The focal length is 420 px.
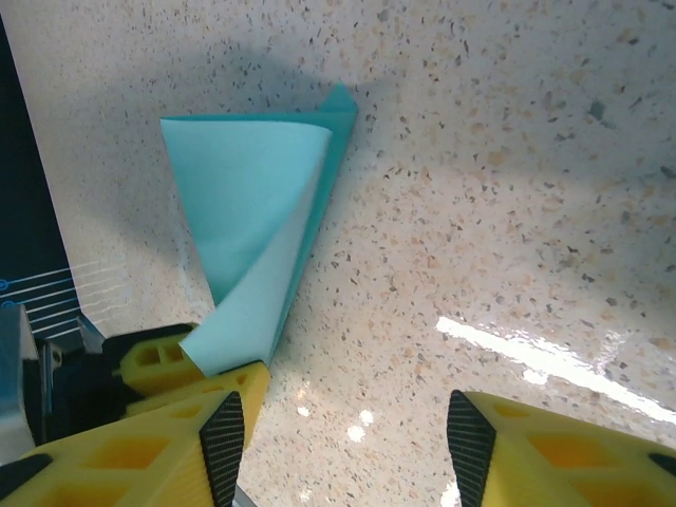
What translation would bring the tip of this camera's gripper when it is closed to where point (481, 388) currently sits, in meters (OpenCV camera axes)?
(0.047, 0.010, 0.048)

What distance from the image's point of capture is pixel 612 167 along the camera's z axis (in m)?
0.097

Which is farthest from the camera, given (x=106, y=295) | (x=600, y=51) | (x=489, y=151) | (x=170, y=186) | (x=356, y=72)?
(x=106, y=295)

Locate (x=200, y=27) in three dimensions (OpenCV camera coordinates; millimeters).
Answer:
(-71, -116, 208)

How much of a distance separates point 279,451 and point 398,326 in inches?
6.31

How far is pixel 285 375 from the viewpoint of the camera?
0.236m

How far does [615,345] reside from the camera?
107 millimetres

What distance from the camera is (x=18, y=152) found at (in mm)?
626

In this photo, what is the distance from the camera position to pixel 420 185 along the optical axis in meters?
0.137

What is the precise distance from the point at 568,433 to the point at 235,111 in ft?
0.631

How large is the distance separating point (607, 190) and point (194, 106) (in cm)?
20.9

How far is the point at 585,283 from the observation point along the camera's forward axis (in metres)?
0.108

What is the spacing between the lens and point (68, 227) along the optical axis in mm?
581

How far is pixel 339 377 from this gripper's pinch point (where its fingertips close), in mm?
108

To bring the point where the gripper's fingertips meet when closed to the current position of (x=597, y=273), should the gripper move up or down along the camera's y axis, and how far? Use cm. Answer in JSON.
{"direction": "up", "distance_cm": 3.1}

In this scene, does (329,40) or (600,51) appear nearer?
(600,51)

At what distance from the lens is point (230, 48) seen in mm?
194

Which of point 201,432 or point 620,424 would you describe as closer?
point 201,432

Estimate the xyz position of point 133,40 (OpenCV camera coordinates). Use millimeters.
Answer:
(-135, -142, 268)

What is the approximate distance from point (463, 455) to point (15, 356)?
133 millimetres

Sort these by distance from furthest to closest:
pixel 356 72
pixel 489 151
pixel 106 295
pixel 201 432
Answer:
pixel 106 295, pixel 356 72, pixel 489 151, pixel 201 432

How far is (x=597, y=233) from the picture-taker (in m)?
0.103

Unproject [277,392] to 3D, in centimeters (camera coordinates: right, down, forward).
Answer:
(-3.8, 8.1, 24.9)

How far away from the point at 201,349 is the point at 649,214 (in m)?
0.159

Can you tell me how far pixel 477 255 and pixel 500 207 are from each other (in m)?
0.017

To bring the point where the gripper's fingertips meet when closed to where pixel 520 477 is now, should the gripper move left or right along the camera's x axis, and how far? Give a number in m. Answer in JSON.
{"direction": "right", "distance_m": 0.024}
